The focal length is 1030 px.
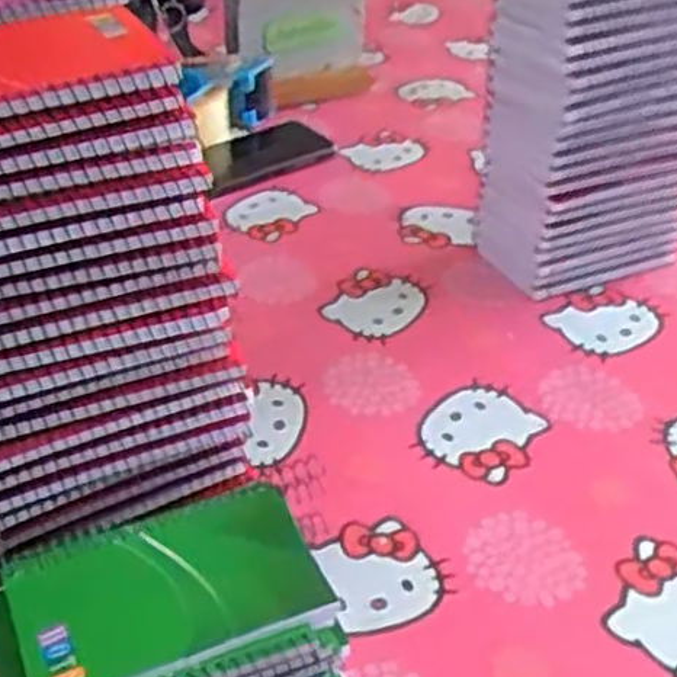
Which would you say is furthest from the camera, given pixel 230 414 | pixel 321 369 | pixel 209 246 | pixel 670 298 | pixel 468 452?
pixel 670 298

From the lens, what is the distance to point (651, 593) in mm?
563

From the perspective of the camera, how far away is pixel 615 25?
0.668m

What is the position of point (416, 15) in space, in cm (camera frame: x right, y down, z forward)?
(9.9, -41.2, 130.0)

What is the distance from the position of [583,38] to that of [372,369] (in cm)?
25.8

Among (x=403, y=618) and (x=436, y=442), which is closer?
(x=403, y=618)

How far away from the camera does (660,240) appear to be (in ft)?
2.623

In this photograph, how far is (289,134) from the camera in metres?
0.992

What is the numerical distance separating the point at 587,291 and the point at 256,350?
26.0 centimetres

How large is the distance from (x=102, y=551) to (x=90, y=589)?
2.1cm

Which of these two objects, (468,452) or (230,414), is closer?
(230,414)

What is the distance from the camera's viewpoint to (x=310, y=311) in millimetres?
765

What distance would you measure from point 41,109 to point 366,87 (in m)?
0.739

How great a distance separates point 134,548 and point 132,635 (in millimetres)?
46

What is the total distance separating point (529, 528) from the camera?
597 mm

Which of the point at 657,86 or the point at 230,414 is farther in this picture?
the point at 657,86

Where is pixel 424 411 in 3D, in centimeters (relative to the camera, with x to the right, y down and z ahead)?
(5.6, 4.8, 67.4)

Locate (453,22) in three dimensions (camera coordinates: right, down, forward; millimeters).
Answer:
(147, -402, 1299)

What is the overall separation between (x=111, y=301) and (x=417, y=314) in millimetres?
350

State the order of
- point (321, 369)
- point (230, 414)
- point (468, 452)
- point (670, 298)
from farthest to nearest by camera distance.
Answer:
point (670, 298)
point (321, 369)
point (468, 452)
point (230, 414)

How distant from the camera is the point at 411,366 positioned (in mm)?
714

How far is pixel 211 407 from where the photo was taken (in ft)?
1.650

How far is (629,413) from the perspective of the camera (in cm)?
67.7
